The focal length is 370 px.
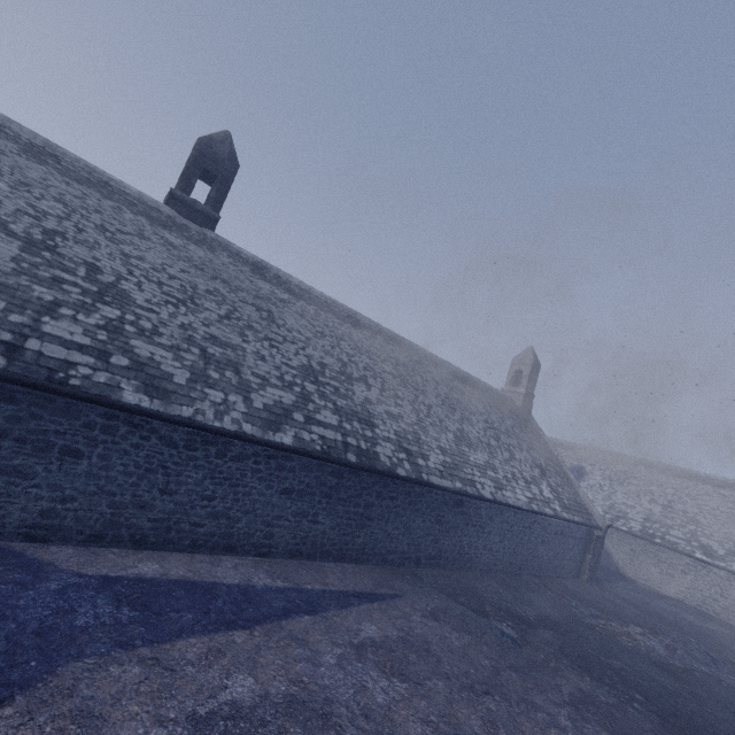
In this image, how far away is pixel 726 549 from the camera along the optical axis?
915 inches

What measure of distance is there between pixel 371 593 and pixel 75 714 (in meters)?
6.71

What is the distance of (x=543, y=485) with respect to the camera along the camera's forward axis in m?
19.0

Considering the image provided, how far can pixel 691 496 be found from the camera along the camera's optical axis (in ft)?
91.1

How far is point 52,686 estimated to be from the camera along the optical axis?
4.31 metres

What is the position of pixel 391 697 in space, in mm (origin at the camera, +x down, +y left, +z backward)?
(5408, -386, -6020)

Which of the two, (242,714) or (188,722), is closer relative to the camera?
(188,722)

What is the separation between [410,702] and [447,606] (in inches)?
183

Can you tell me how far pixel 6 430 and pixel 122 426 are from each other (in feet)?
5.63

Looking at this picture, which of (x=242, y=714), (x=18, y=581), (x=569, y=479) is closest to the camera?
(x=242, y=714)

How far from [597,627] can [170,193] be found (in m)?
21.7

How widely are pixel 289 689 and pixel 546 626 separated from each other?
944cm

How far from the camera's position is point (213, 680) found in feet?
16.9

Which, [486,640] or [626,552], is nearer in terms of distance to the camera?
[486,640]

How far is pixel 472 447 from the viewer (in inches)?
648

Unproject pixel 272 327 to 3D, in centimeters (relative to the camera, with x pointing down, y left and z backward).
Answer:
(-138, 330, -1278)

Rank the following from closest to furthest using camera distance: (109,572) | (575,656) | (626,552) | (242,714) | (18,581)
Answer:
1. (242,714)
2. (18,581)
3. (109,572)
4. (575,656)
5. (626,552)

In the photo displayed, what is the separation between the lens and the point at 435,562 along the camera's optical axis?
13156mm

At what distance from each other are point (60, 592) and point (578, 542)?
21648 millimetres

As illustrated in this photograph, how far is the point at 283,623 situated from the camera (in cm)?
701

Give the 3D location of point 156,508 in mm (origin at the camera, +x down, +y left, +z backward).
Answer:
(3051, 4570, -7969)

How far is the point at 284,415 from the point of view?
33.1 feet
